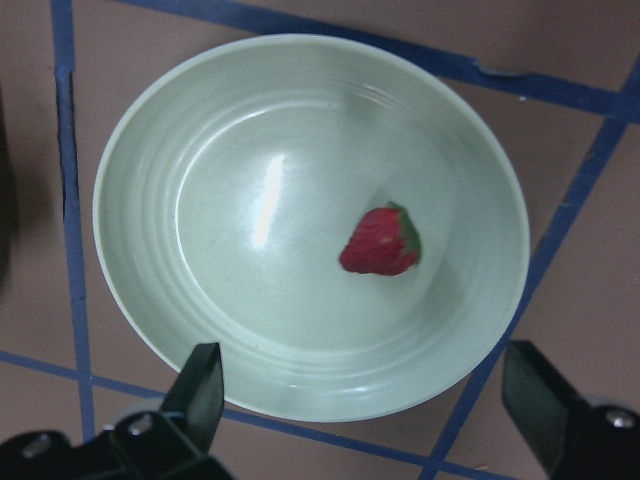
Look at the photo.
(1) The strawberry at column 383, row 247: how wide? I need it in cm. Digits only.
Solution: 4.0
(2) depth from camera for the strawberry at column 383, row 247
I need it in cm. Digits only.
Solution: 22.4
